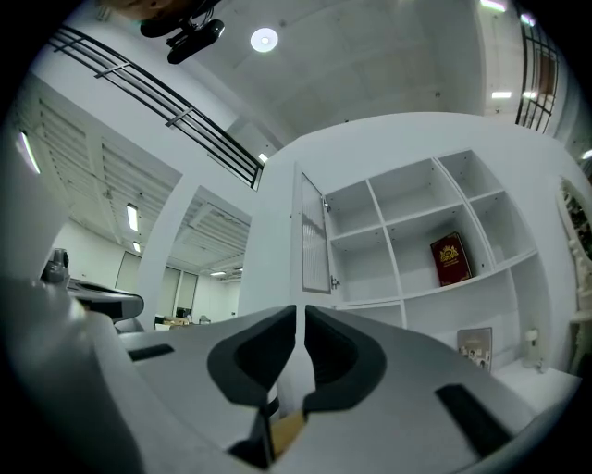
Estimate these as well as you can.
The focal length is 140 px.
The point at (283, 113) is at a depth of 3.34 m.
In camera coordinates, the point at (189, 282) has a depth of 5.19 m.
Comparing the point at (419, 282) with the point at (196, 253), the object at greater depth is the point at (196, 253).
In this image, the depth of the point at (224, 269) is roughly 5.01 m.
